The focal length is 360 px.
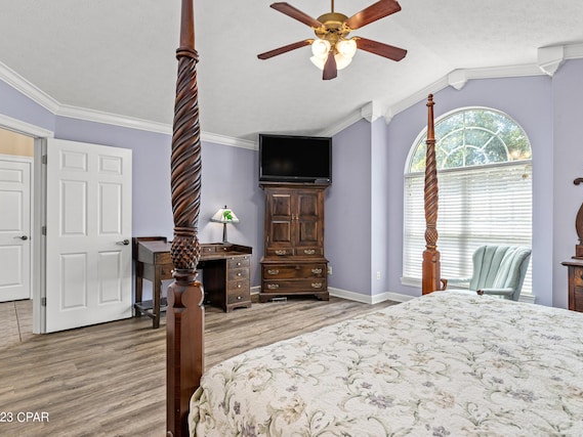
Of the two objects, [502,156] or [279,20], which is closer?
[279,20]

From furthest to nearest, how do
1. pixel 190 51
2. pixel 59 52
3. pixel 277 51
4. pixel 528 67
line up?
pixel 528 67, pixel 59 52, pixel 277 51, pixel 190 51

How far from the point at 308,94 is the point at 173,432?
381 cm

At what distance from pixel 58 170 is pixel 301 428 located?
148 inches

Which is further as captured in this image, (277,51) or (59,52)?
(59,52)

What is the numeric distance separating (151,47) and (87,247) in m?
2.12

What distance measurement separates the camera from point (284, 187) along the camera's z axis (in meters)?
5.10

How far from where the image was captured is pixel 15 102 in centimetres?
321

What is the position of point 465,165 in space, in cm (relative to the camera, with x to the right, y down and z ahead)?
(213, -65, 437)

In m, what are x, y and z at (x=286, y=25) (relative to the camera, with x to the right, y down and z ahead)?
(-0.04, -1.64, 3.09)

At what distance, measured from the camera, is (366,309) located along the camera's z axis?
15.1ft

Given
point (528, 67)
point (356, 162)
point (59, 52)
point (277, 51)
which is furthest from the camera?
point (356, 162)

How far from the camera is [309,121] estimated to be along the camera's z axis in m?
5.07

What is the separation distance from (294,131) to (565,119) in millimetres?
3237

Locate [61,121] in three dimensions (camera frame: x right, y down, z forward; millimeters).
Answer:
(-2376, -1010, 3859)

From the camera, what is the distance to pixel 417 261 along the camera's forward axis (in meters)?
4.83

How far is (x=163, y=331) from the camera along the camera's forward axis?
147 inches

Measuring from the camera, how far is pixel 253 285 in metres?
5.47

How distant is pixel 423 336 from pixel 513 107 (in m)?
3.57

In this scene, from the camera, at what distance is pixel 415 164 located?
16.0 feet

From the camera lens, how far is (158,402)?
7.66 ft

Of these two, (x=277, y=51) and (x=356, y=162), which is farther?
(x=356, y=162)

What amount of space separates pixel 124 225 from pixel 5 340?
1474 millimetres
